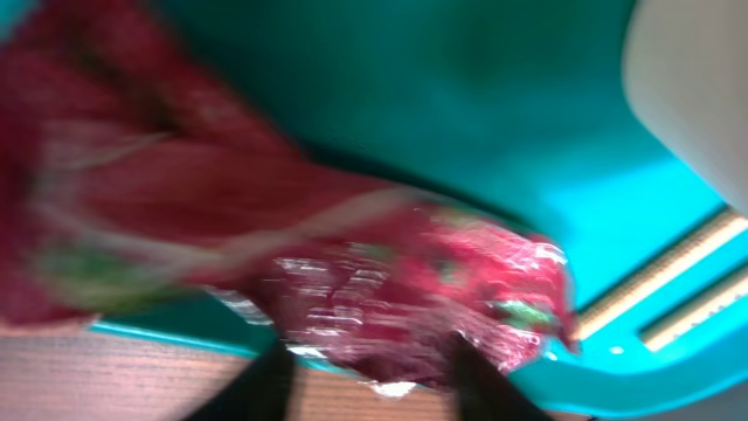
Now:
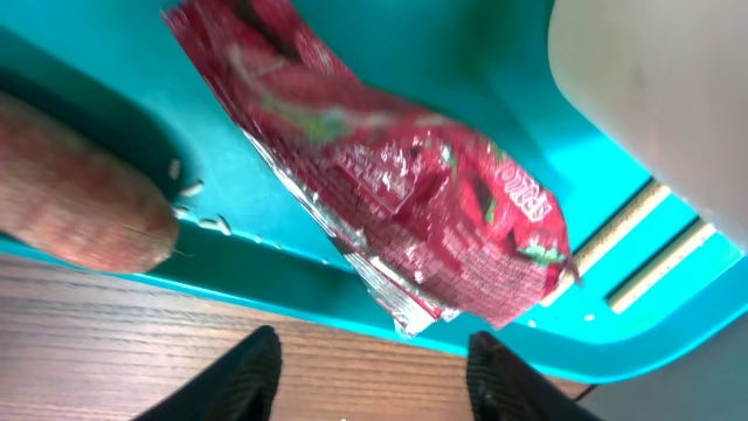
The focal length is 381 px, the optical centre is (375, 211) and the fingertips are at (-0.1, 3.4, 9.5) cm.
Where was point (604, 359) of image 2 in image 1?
[624, 393]
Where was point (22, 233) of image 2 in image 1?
out of view
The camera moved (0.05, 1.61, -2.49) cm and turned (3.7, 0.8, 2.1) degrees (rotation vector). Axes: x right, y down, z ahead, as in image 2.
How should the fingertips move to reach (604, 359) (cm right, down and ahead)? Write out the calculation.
In image 1: (624, 393)
Lens distortion: small
Corrected for the turn = (624, 393) rotated by (-3.7, -0.8, -2.1) degrees = (632, 413)
Disparity in y = 413 - 359 = 54 px
Pixels from centre = 413 - 211 = 202 px
Depth = (focal length * move down - pixels from centre * move ahead) / disparity = (381 * 1.61 - 202 * (-2.49)) / 54 = (613.41 - (-502.98)) / 54 = 1116.39 / 54 = 20.7 cm
Right of the camera: about 12.6 cm
Down from the camera: about 8.1 cm
From the fingertips = (right, down, depth) - fingertips = (12.6, 8.1, 20.7) - (-0.1, 3.4, 9.5) = (12.7, 4.7, 11.2) cm
Between the fingers? no
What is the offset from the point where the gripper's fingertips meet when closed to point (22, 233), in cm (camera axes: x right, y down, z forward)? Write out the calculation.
In image 1: out of view, so can't triangulate
Estimated depth: about 8.3 cm
Right of the camera = (x - centre x) * depth / focal length = (22 - 375) * 8.3 / 381 = -7.7 cm
Down from the camera = (y - centre y) * depth / focal length = (233 - 211) * 8.3 / 381 = 0.5 cm
From the fingertips = (right, down, depth) - fingertips = (-7.7, 0.5, 8.3) - (-0.1, 3.4, 9.5) = (-7.6, -2.9, -1.2) cm
Between the fingers? no
